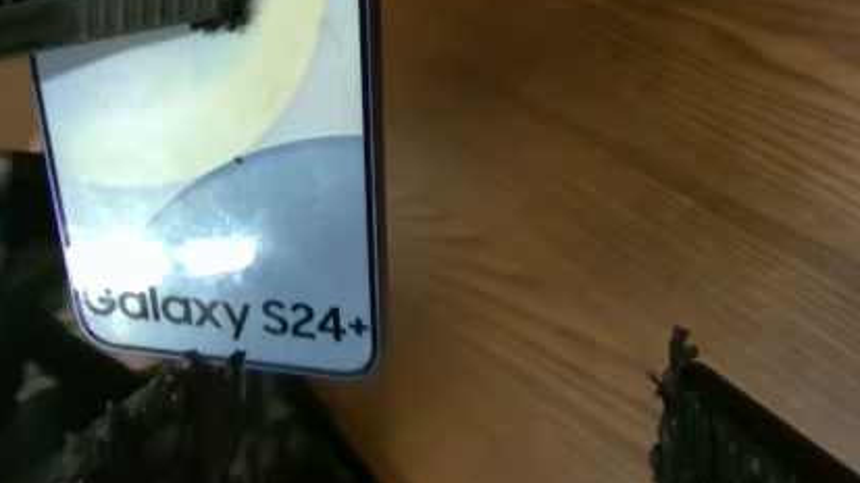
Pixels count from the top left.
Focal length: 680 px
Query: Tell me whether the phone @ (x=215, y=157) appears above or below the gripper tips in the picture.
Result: above
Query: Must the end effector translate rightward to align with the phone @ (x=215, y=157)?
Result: no
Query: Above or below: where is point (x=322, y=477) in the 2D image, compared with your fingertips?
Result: below
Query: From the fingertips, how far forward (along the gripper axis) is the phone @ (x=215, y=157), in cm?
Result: 5.2 cm
